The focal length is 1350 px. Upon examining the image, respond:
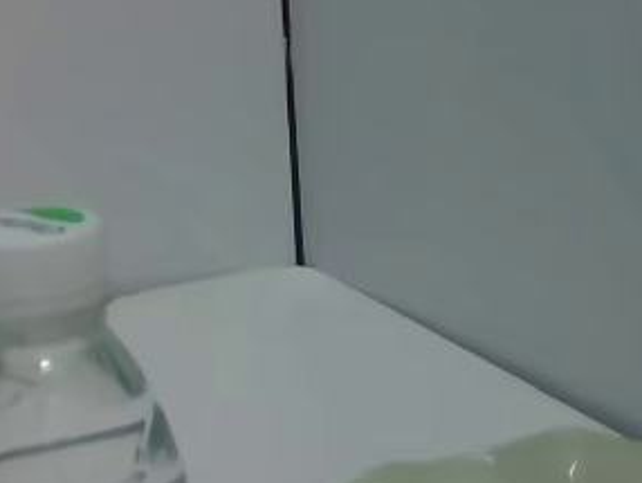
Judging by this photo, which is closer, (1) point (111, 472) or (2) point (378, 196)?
(1) point (111, 472)

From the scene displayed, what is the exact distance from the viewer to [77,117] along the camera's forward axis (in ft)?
2.556

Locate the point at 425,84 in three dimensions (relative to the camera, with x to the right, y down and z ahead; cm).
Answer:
(5.4, -8.2, 70.0)

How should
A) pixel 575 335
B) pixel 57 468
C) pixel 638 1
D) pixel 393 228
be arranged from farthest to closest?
pixel 393 228 > pixel 575 335 > pixel 638 1 > pixel 57 468

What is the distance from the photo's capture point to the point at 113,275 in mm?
810

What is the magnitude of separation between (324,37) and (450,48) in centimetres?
13.0

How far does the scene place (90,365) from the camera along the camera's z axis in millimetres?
310

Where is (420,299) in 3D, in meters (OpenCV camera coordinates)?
(0.055, 0.032, 0.744)

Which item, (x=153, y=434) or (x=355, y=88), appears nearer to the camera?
(x=153, y=434)

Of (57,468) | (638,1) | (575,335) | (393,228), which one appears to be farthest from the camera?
(393,228)

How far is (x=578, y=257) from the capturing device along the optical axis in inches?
24.19

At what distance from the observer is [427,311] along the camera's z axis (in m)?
0.741

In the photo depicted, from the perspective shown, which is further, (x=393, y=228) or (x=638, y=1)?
(x=393, y=228)

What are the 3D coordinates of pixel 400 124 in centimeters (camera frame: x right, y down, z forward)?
(4.3, -6.3, 72.8)

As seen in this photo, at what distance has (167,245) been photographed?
821 mm

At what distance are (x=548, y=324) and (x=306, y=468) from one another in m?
0.141

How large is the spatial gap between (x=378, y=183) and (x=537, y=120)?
158mm

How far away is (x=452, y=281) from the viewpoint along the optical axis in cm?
71.2

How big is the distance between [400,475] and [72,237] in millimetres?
194

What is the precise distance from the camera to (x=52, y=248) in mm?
297

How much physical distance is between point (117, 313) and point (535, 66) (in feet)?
0.968

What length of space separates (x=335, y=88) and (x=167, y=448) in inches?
18.94

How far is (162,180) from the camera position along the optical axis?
2.657 ft
